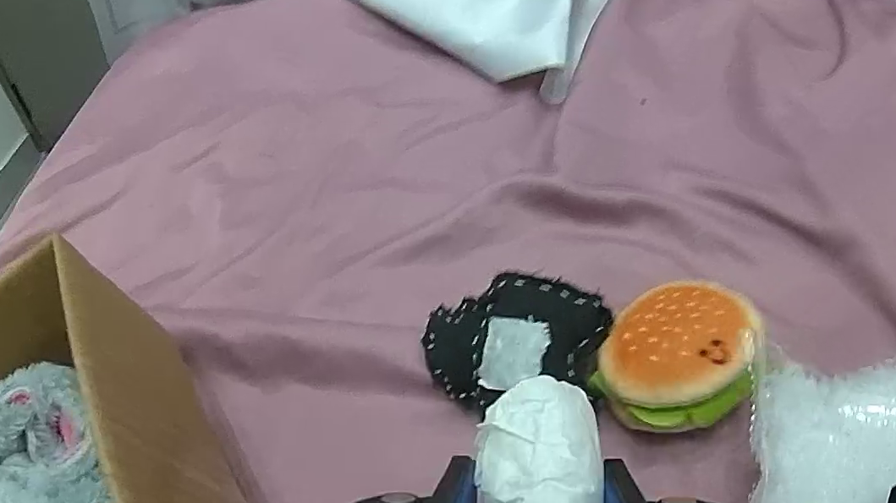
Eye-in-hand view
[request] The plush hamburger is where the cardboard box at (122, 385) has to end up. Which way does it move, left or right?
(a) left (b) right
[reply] b
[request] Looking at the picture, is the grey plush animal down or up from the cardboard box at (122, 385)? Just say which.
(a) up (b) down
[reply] b
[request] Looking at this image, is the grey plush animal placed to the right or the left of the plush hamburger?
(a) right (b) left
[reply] b
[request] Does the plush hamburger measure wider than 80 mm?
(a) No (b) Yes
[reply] a
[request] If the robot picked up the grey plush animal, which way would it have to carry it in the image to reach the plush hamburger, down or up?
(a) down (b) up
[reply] b
